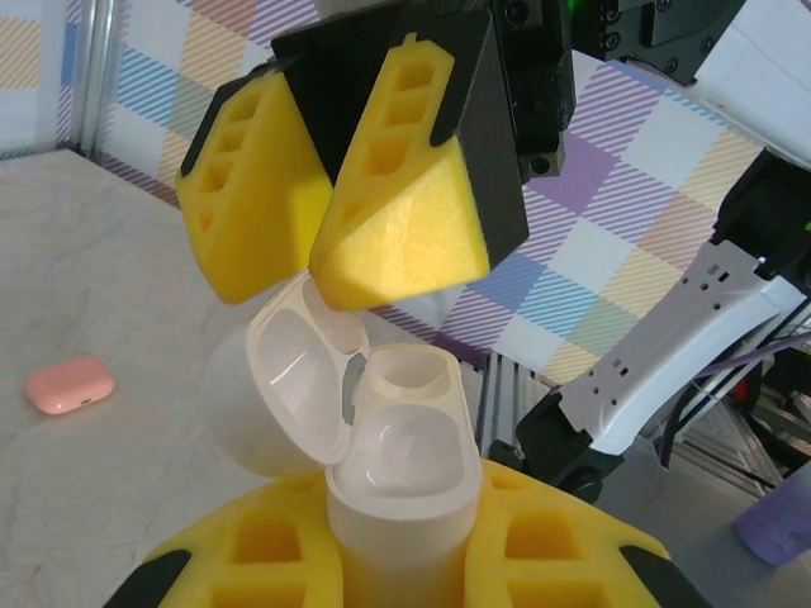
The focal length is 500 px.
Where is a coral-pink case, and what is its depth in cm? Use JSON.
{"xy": [63, 386], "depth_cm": 40.3}
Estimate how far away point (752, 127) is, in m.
0.268
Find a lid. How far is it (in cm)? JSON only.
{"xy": [271, 393], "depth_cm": 5.7}
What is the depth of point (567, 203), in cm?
68.9
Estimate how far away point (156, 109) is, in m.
0.763
